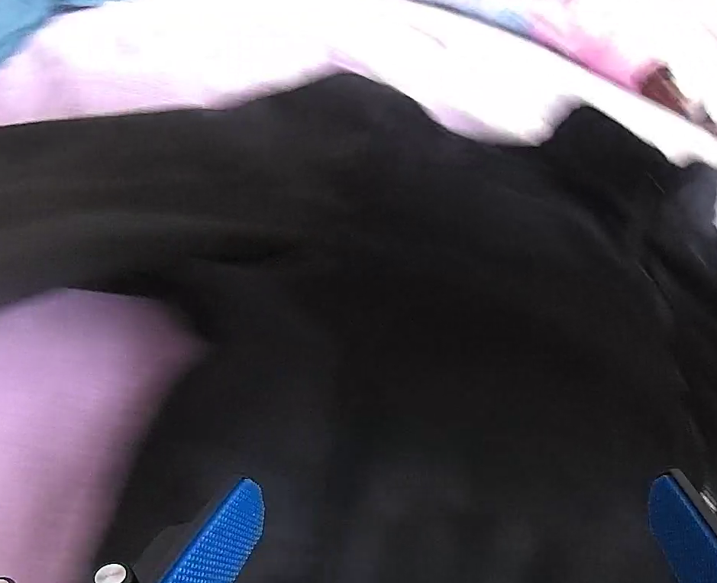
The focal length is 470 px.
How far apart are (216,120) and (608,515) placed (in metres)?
0.332

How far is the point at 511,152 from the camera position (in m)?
0.371

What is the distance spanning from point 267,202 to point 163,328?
9.0cm

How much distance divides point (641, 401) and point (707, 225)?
0.212 meters

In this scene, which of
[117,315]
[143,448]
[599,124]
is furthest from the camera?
[599,124]

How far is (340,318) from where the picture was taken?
0.711ft

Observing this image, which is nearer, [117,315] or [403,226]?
[117,315]

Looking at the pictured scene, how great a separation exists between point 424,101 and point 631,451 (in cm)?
37.2

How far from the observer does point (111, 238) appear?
0.215 meters

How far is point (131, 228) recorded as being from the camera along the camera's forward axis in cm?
22.0

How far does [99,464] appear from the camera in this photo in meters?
0.160

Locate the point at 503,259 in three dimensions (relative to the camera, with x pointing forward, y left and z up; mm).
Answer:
(270, -85, 20)

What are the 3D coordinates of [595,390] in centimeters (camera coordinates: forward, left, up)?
(21.8, -12.2, -5.0)

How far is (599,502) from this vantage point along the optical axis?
17.7cm

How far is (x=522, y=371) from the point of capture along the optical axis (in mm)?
218

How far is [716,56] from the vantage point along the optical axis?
617mm

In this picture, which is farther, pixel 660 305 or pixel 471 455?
pixel 660 305

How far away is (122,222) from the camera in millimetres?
221

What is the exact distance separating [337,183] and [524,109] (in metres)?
0.332

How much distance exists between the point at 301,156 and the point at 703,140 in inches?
29.54

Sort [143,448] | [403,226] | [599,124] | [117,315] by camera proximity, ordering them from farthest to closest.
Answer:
1. [599,124]
2. [403,226]
3. [117,315]
4. [143,448]

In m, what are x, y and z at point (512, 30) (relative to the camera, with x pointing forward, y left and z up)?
(0.711, -0.243, 0.469)

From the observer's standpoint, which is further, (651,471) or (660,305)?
(660,305)
